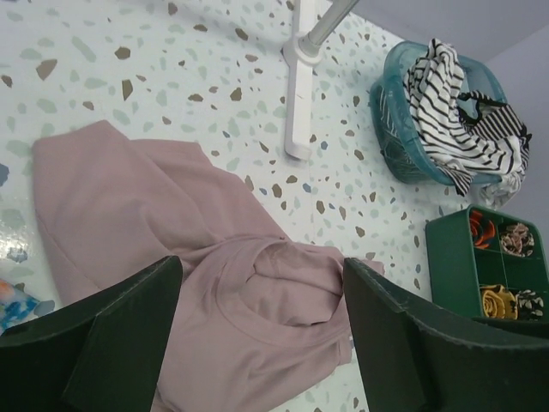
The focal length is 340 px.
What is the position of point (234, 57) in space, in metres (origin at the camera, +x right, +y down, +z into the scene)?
(-0.062, -0.207, 0.455)

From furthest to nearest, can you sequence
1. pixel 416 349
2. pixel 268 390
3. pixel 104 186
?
1. pixel 268 390
2. pixel 104 186
3. pixel 416 349

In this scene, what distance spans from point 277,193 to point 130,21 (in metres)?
0.269

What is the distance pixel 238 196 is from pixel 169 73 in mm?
171

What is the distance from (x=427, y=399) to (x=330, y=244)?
0.397m

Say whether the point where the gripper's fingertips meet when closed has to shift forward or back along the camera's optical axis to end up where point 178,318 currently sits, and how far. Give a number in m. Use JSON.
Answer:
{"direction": "forward", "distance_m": 0.159}

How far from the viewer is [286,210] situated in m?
0.437

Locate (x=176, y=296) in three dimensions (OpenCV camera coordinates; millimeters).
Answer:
(-44, 37, 142)

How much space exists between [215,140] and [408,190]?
1.157 ft

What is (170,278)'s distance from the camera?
132 millimetres

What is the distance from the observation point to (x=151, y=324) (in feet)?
0.367

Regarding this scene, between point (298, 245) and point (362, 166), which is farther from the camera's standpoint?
point (362, 166)

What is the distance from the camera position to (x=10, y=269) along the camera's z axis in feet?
0.906

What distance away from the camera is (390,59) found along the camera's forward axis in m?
0.513

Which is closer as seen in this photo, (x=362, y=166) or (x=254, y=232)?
(x=254, y=232)

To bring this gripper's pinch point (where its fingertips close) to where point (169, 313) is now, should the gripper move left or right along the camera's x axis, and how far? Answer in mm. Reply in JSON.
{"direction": "left", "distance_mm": 35}

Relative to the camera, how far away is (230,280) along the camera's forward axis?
332mm

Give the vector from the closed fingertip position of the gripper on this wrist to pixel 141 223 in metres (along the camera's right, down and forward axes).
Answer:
(-0.120, -0.011, 0.158)

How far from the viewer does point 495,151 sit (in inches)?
23.66

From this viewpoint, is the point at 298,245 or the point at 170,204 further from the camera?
the point at 298,245

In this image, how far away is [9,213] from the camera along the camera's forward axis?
28.5cm

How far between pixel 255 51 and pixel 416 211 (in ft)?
1.215

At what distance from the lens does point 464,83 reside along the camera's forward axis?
71.8cm

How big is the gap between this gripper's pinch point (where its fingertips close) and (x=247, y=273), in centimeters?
19.7

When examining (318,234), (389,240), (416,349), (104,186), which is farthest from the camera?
(389,240)

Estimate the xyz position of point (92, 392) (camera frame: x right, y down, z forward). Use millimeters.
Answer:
(-43, 42, 76)

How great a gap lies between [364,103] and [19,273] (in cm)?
53.1
